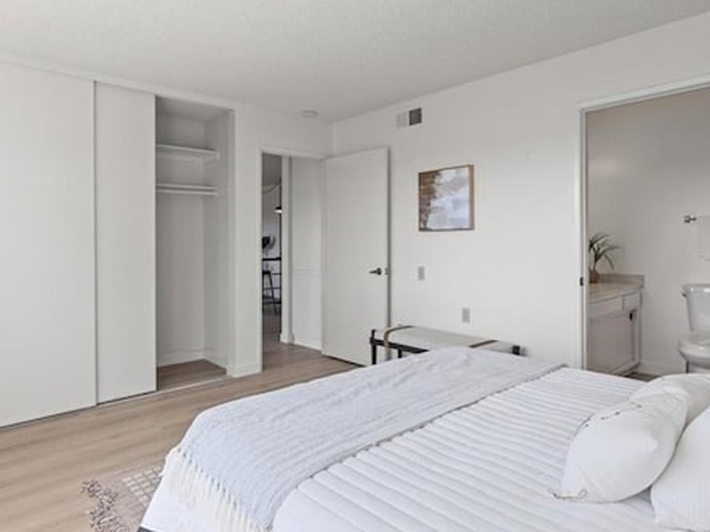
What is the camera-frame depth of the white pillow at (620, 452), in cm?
102.1
